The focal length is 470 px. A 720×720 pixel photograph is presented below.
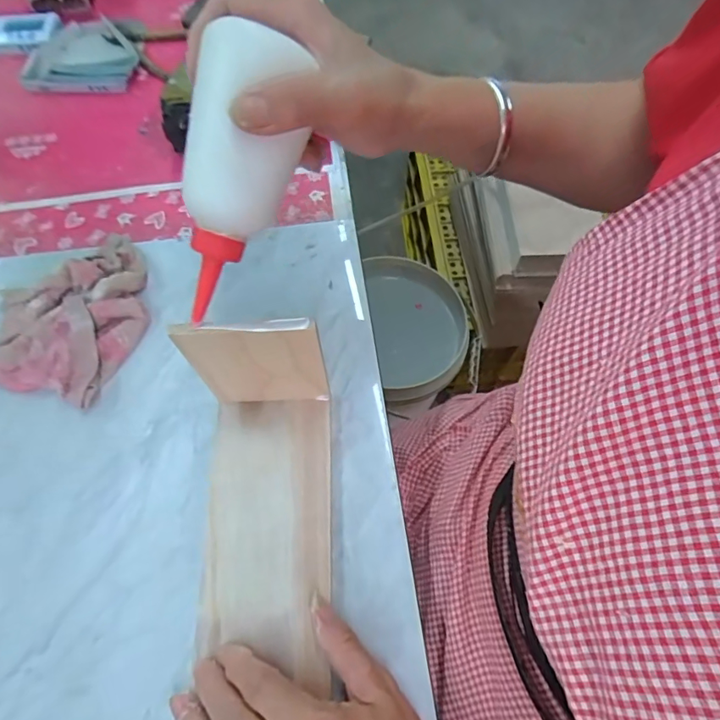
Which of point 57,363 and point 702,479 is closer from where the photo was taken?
point 702,479

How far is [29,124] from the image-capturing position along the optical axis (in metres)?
0.56

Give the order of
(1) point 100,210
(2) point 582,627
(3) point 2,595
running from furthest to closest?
(1) point 100,210 → (3) point 2,595 → (2) point 582,627

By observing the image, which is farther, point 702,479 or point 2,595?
point 2,595

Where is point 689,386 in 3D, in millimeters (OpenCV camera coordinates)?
(109, 9, 154)

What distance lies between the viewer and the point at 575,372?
19.4 centimetres

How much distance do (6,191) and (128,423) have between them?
1.084 feet

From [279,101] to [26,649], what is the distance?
0.38 meters

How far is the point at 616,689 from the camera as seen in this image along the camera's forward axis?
0.15 metres

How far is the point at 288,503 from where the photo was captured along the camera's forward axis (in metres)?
0.35

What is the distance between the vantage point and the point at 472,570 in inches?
12.78

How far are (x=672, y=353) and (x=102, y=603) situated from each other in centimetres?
37.1

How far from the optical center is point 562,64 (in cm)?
178.7

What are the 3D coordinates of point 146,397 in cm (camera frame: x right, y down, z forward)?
(-17.3, 3.0, 39.2)

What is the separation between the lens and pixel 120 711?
0.31 m

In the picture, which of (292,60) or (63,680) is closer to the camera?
(292,60)

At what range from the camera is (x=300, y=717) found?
0.822 feet

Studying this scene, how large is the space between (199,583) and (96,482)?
0.11 metres

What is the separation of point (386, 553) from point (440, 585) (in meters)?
0.04

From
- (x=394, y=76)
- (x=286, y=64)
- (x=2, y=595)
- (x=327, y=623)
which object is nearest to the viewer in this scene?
(x=286, y=64)

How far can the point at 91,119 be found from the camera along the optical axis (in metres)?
0.57

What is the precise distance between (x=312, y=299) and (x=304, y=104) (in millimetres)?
212

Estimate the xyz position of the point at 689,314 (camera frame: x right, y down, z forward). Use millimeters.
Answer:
(108, -15, 152)
